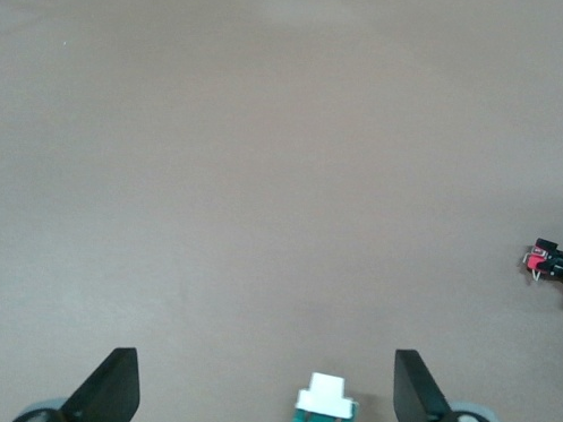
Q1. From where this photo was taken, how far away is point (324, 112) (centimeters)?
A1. Roughly 48.1 cm.

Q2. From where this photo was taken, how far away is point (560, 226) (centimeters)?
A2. Roughly 38.2 cm.

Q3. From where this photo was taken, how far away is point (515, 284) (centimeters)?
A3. Roughly 37.0 cm.

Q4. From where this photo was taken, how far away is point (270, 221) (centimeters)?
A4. Roughly 43.9 cm.

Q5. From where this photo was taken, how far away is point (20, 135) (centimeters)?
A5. Roughly 55.4 cm.

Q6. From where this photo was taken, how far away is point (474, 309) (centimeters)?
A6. Roughly 36.8 cm.

